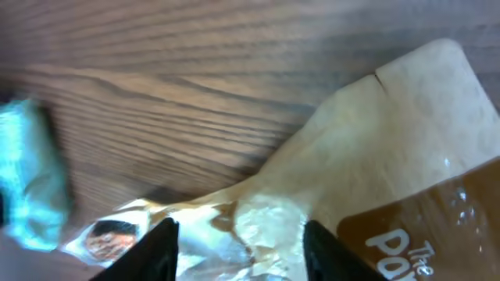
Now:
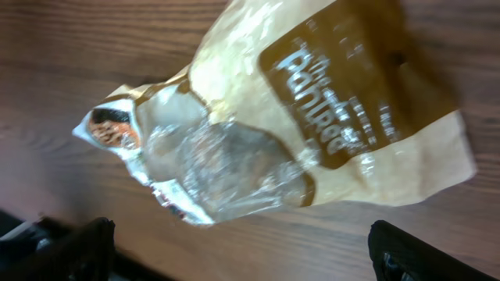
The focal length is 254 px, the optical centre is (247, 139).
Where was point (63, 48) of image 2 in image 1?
[74, 140]
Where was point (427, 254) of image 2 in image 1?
on the gripper
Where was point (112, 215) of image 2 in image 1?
out of view
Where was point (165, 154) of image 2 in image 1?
out of view
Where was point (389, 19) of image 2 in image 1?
out of view
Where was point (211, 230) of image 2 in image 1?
out of view
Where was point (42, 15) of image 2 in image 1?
[59, 106]
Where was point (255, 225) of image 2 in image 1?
out of view
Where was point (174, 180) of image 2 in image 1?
out of view
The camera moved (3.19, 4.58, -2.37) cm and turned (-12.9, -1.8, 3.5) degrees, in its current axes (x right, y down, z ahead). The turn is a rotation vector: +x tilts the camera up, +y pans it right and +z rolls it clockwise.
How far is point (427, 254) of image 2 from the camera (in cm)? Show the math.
In image 1: it moves with the camera, so can't triangulate
Estimated depth ≈ 6.7 cm
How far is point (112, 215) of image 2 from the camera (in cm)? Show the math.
In image 1: out of view, so can't triangulate
Estimated depth ≈ 33.7 cm
